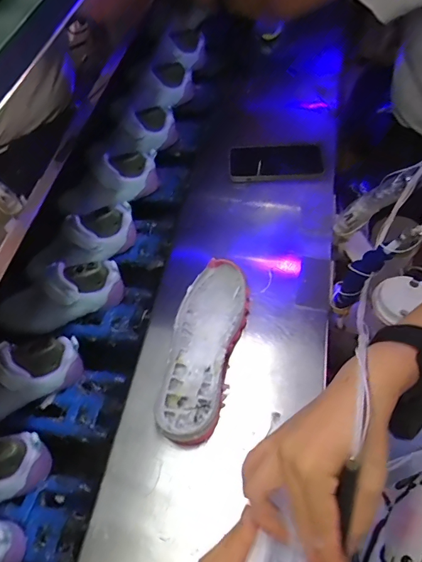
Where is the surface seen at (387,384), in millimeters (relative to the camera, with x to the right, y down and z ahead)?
(137, 81, 327)

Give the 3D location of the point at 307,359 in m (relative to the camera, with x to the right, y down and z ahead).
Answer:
(0.123, 0.100, 0.538)

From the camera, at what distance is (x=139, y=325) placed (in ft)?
2.132

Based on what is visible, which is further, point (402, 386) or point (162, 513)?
point (162, 513)

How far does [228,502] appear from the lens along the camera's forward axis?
1.525ft

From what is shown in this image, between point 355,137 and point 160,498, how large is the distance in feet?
3.123

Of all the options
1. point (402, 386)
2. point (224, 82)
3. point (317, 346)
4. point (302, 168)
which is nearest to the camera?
point (402, 386)

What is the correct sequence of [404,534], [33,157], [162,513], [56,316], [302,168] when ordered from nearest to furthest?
1. [404,534]
2. [162,513]
3. [56,316]
4. [302,168]
5. [33,157]

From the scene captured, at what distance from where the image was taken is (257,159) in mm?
781

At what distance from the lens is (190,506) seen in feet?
1.524

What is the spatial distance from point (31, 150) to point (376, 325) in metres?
0.765

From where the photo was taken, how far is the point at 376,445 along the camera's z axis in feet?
1.014

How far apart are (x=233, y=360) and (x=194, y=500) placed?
17.0 cm

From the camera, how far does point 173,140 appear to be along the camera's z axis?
0.861m

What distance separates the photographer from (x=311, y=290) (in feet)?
1.947

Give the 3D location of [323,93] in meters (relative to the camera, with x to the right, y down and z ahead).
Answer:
(0.250, -0.417, 0.937)

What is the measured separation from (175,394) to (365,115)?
76.6 centimetres

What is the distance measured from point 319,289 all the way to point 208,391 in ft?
0.706

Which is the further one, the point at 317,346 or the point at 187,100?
the point at 187,100

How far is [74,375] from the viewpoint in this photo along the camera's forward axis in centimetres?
58.5

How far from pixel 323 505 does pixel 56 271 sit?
46.1 centimetres

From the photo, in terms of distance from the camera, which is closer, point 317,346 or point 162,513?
point 162,513

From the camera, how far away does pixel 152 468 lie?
1.595 ft
